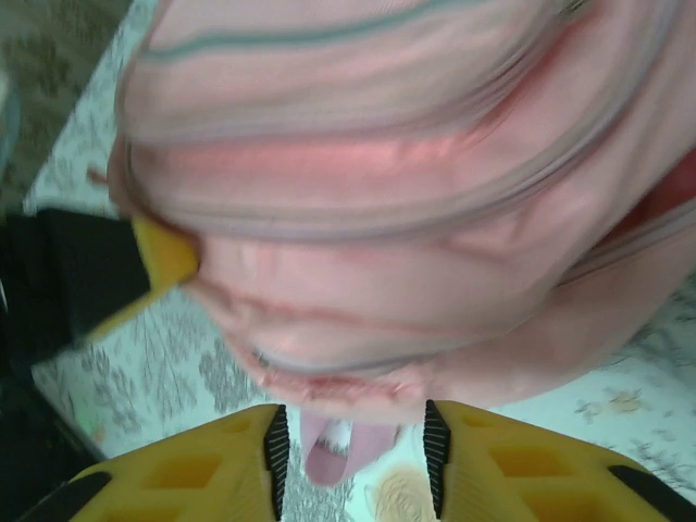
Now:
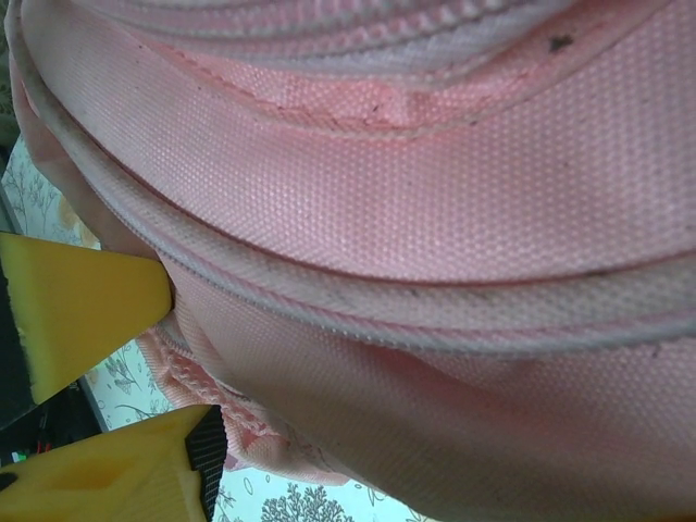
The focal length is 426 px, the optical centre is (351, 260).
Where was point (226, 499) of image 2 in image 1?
hidden
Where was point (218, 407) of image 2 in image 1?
on the gripper
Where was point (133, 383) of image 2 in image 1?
[143, 423]
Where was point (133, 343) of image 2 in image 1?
[140, 391]
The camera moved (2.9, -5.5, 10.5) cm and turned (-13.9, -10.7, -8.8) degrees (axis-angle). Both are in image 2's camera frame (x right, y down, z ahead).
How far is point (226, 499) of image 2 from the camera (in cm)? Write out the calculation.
Match in image 1: hidden, so can't triangulate
Depth ≈ 20.8 cm
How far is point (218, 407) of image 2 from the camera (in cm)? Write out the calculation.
Match in image 1: it moves with the camera, so can't triangulate
Depth ≈ 9.0 cm
